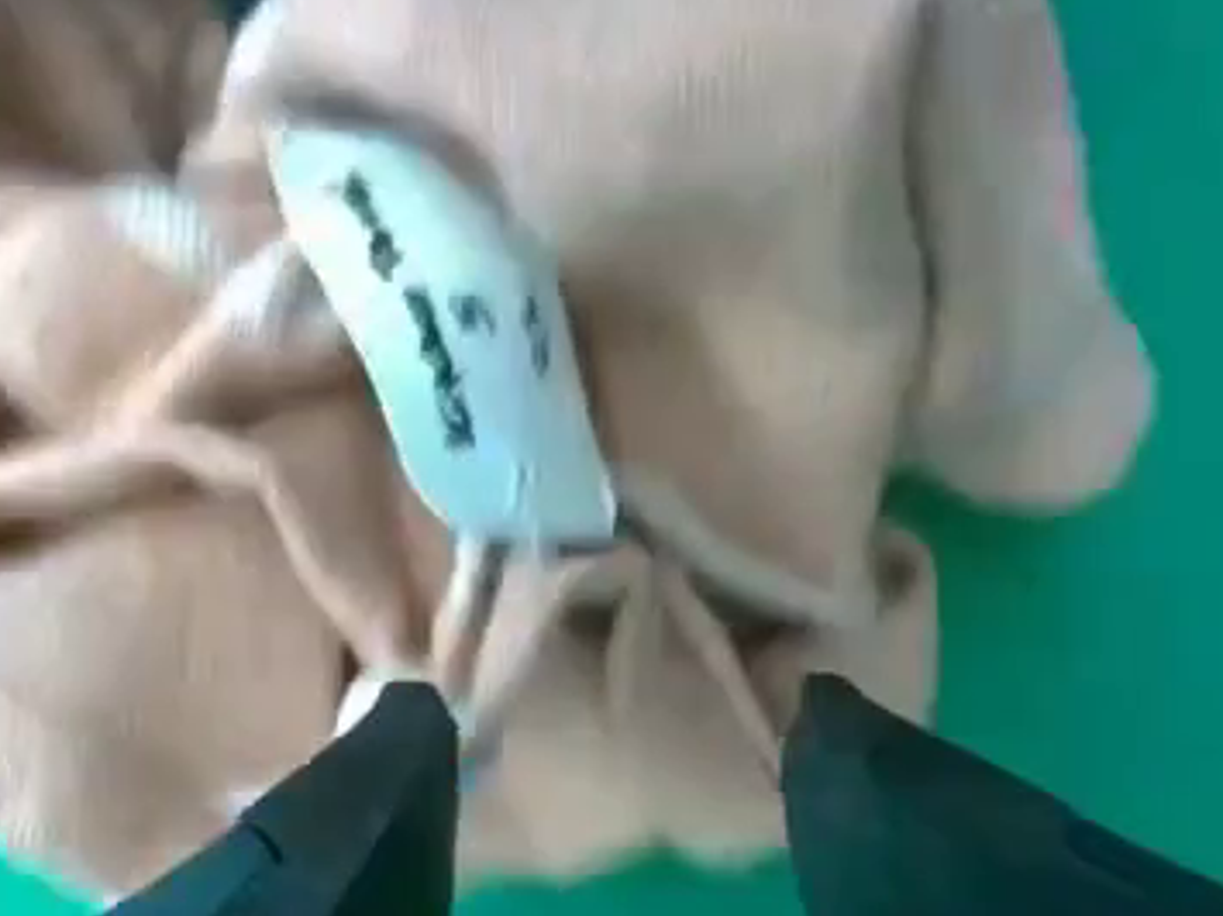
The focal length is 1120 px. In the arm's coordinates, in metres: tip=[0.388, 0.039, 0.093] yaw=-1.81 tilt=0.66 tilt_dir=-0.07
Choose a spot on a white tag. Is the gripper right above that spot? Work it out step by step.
White tag: at (439, 284)
Going straight down, the gripper lands at: (629, 770)
Gap right in the picture: about -0.016 m
Gap up in the picture: about 0.043 m
Picture right, in the arm's axes = (cos(yaw), sin(yaw)) = (cos(-1.81), sin(-1.81)) = (-0.237, -0.972)
Picture up, in the arm's axes = (-sin(yaw), cos(yaw)) = (0.972, -0.237)
Move = gap right * picture right + gap up * picture up = -0.016 * (-0.237, -0.972) + 0.043 * (0.972, -0.237) = (0.046, 0.005) m
New position = tip + move = (0.388, 0.039) + (0.046, 0.005) = (0.434, 0.044) m
Distance to move = sqrt(0.046^2 + 0.005^2) = 0.046 m
Lined up (within 0.02 m)? 0.046 >= 0.02, so no
